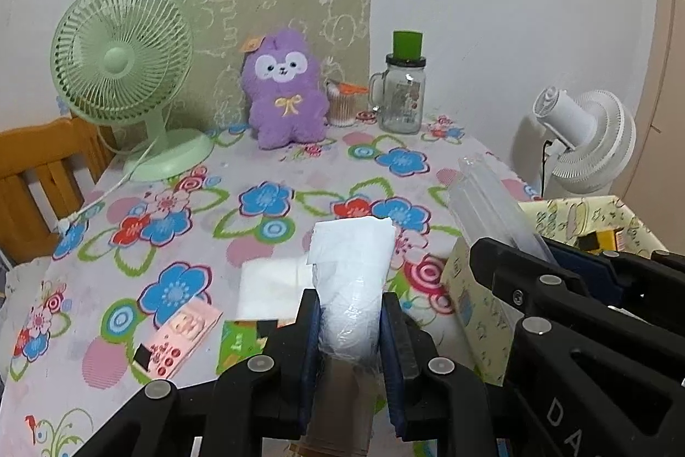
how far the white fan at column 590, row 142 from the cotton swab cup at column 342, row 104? 59.7 cm.
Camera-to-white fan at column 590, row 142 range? 64.9 cm.
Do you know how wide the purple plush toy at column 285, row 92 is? 13.1 cm.
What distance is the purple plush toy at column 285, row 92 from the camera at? 52.5 cm.
